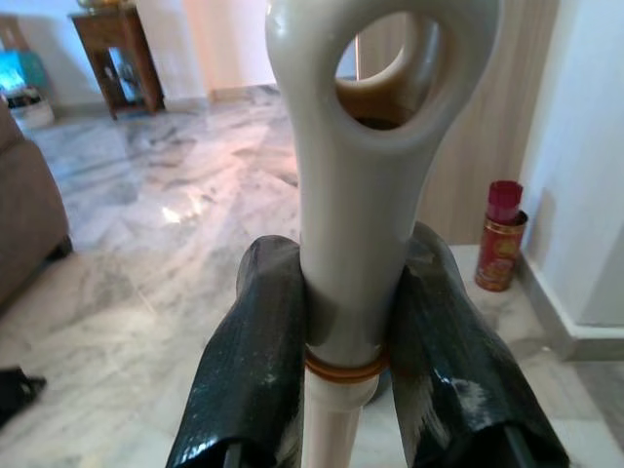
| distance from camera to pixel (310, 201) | 6.7 cm |
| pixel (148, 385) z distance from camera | 101.8 cm |
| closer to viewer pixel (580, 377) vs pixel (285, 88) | Pixel (285, 88) |
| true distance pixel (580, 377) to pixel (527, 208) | 45.0 cm |
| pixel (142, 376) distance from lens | 104.4 cm |
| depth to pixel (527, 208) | 111.5 cm |
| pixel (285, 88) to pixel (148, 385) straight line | 112.3 cm |
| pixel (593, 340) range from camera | 89.7 cm |
